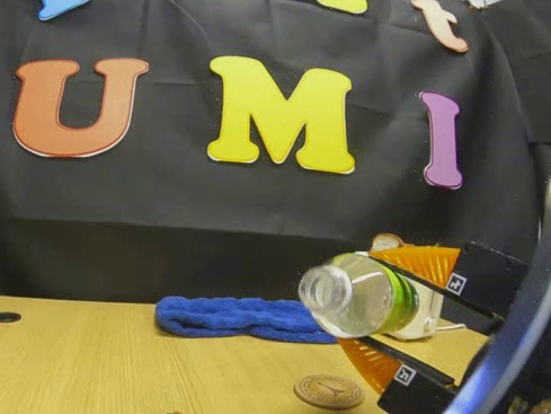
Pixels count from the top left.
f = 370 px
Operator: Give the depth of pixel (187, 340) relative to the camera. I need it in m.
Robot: Approx. 0.502 m
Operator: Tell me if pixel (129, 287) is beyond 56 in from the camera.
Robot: No
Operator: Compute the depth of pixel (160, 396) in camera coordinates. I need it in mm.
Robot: Approx. 312 mm
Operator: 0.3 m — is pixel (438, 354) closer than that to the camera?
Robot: No
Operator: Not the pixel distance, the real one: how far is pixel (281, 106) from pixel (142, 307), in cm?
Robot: Approx. 57.8 cm
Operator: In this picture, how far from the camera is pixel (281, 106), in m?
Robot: Approx. 0.799 m
